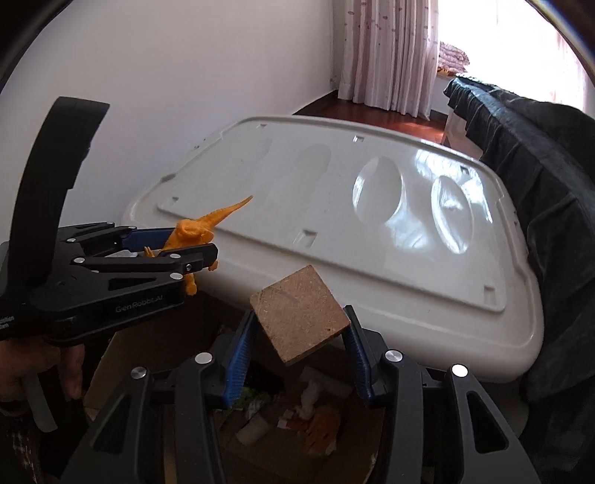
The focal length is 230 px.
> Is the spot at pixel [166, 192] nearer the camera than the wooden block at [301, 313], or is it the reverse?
wooden block at [301, 313]
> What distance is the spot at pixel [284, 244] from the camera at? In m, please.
0.243
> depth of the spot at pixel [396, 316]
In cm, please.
18.5
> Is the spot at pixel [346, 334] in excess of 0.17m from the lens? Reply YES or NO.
NO
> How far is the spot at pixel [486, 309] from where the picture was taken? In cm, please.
17.9
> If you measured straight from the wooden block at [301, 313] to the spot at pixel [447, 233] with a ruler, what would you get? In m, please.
0.246
